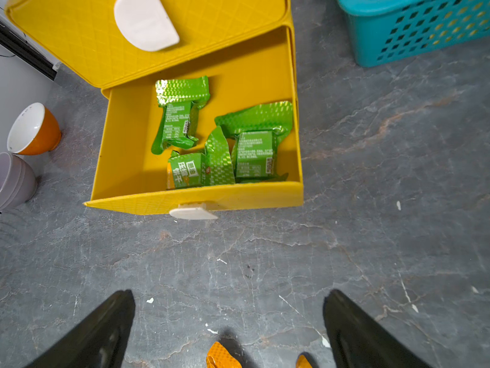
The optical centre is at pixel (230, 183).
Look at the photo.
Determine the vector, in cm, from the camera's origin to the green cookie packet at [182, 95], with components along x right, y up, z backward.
[-5.4, 9.6, -23.9]
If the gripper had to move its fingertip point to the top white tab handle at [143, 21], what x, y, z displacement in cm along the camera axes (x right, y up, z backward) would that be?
[-5.7, 15.2, -4.2]
